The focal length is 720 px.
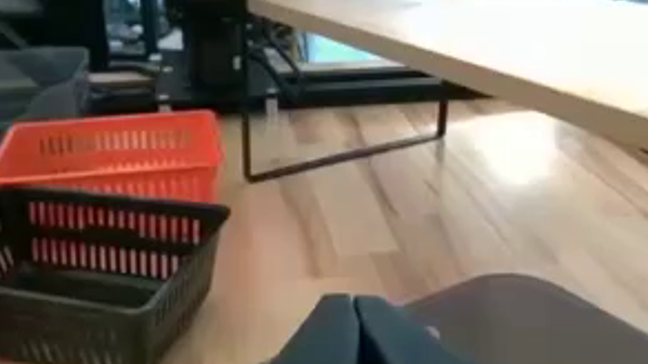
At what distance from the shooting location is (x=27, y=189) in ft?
1.41

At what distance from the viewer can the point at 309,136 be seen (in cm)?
67.1

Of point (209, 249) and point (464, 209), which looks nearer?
point (209, 249)

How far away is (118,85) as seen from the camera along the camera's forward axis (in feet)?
2.50

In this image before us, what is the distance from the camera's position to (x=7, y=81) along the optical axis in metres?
0.66

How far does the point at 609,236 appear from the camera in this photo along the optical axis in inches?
19.52

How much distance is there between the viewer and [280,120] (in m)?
0.71

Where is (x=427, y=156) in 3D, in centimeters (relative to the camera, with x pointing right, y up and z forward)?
(8.8, 2.2, 62.6)

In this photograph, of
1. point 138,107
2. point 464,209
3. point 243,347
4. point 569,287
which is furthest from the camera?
point 138,107

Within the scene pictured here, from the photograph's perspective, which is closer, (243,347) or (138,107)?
(243,347)

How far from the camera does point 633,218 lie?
52.1 centimetres

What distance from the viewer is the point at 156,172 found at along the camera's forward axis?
46.0cm

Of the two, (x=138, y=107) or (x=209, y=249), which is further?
(x=138, y=107)

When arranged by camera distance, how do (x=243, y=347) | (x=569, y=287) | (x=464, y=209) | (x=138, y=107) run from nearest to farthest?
1. (x=243, y=347)
2. (x=569, y=287)
3. (x=464, y=209)
4. (x=138, y=107)

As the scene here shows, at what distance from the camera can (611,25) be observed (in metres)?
0.41

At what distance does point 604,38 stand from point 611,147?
0.957 feet

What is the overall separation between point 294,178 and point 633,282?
26.4cm

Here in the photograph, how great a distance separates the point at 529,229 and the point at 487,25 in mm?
160

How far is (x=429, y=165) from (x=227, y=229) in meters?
0.20

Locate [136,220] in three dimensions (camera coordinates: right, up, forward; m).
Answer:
(-0.114, -0.024, 0.429)

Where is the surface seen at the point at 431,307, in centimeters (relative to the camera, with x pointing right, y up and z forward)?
(4.1, -4.8, 27.5)

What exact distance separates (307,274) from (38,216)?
171 mm

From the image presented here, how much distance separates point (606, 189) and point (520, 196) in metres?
0.07
